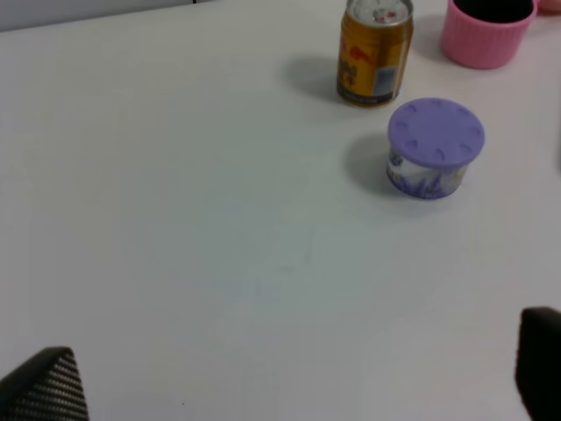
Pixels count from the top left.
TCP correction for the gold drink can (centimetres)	7.9 right / 2.1 up
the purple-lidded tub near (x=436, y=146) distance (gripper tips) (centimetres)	34.3
